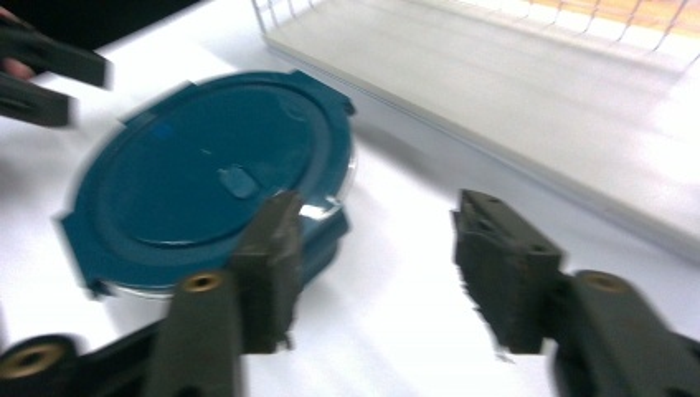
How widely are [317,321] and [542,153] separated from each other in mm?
173

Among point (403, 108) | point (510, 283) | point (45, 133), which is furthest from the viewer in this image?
point (45, 133)

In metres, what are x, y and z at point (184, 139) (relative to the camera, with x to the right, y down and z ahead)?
(-0.090, -0.032, 0.194)

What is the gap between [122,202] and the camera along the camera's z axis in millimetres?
172

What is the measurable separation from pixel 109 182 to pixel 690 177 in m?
0.316

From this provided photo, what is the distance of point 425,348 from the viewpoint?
0.592ft

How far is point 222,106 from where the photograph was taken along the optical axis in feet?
0.677

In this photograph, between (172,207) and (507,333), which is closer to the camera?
(507,333)

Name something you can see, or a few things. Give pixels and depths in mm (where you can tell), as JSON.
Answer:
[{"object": "dark blue clip-on lid", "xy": [215, 177], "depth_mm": 175}, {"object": "white table", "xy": [395, 348], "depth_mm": 182}, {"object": "white wire basket", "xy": [527, 73]}]

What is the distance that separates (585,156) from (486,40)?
14.4 centimetres

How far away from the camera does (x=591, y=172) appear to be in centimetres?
21.4

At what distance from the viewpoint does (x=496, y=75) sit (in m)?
0.280

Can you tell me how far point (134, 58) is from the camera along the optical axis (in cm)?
40.0

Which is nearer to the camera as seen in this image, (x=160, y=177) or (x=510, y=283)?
(x=510, y=283)

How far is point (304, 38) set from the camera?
351mm

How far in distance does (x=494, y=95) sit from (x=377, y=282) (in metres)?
0.167

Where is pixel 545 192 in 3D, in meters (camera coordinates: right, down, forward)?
(0.124, -0.003, 0.226)

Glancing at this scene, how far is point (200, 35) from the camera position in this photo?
41.3 cm
